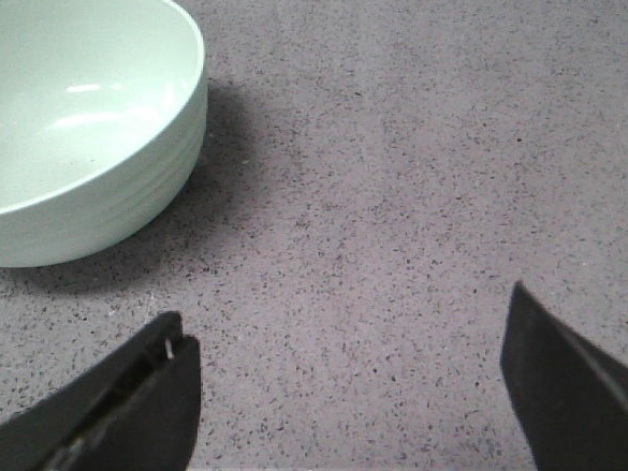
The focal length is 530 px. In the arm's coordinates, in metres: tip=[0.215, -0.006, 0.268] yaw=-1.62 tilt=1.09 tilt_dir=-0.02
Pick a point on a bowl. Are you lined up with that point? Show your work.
Bowl: at (93, 117)
Where the gripper would land if it went straight down: below the picture
Gap right in the picture ≈ -0.185 m
Gap up in the picture ≈ 0.246 m
Picture right, in the arm's axes = (cos(yaw), sin(yaw)) = (cos(-1.62), sin(-1.62)) = (-0.049, -0.999)
Picture up, in the arm's axes = (-sin(yaw), cos(yaw)) = (0.999, -0.049)
Move = gap right × picture right + gap up × picture up = -0.185 × (-0.049, -0.999) + 0.246 × (0.999, -0.049) = (0.255, 0.173) m
New position = tip + move = (0.215, -0.006) + (0.255, 0.173) = (0.470, 0.167) m
Distance to move = √(0.255² + 0.173²) = 0.308 m
Lined up (within 0.02 m)? 0.308 ≥ 0.02, so no
